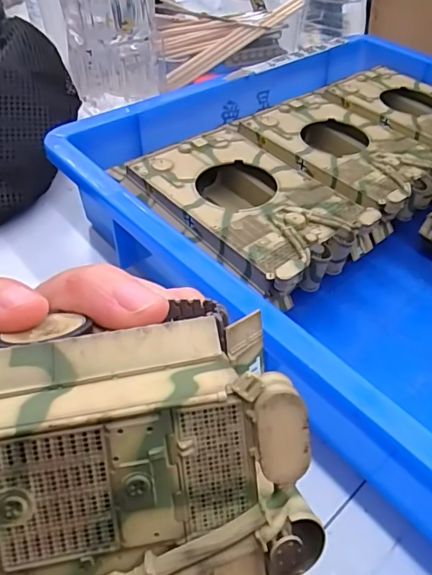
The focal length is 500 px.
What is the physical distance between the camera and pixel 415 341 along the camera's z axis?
0.309 meters

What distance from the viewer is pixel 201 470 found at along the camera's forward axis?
102 millimetres

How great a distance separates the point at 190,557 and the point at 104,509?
18mm

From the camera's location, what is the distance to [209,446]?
0.329 feet

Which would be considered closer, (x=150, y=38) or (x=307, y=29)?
(x=150, y=38)

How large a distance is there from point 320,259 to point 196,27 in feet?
1.265

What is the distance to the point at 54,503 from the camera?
0.101 m

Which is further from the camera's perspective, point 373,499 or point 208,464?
point 373,499

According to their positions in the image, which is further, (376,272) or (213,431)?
(376,272)

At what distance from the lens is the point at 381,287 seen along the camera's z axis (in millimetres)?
339

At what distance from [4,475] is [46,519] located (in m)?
0.012

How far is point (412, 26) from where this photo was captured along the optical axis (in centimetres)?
57.8

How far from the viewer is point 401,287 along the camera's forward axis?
1.114 ft

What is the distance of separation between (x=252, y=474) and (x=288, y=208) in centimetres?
23.1

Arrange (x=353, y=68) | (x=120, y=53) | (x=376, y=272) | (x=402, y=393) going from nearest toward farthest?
(x=402, y=393)
(x=376, y=272)
(x=120, y=53)
(x=353, y=68)

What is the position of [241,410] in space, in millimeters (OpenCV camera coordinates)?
(5, 23, 99)

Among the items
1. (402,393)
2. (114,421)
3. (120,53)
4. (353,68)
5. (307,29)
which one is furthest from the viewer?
(307,29)

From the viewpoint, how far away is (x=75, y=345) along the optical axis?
0.112 m

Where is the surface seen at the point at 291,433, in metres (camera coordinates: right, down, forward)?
(0.014, 0.027, 0.096)

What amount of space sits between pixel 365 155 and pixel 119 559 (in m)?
0.325

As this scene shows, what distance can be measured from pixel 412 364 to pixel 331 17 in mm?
435

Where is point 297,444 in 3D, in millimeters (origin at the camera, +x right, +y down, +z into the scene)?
(16, 29, 97)

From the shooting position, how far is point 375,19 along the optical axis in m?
0.562
